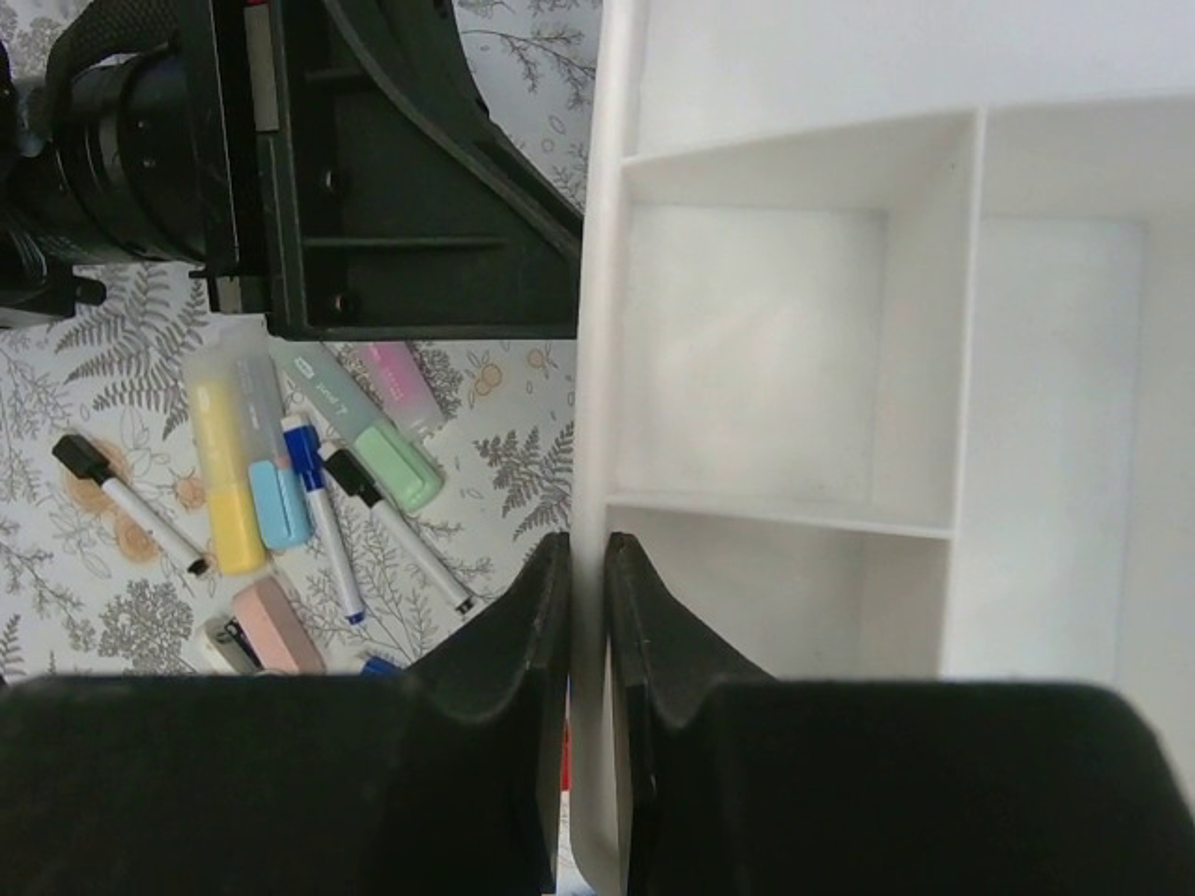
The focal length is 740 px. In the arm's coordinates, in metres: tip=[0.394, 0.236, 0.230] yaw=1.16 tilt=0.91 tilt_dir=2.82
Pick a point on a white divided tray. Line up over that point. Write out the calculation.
White divided tray: pixel (885, 402)
Where the gripper would land: (648, 511)
Gap right in the image ≈ 0.060 m
Gap up in the image ≈ 0.030 m
Image right, in the arm's axes = (cos(yaw), sin(yaw)) = (cos(1.16), sin(1.16)) = (0.399, 0.917)
Image up, in the arm's axes = (-sin(yaw), cos(yaw)) = (-0.917, 0.399)
Move = gap right × image right + gap up × image up = 0.060 × (0.399, 0.917) + 0.030 × (-0.917, 0.399) = (-0.004, 0.067) m
New position = tip + move = (0.394, 0.236) + (-0.004, 0.067) = (0.390, 0.303) m
Length of the move = √((-0.004)² + 0.067²) = 0.067 m
Lined up already (within 0.02 m)? 0.067 ≥ 0.02, so no
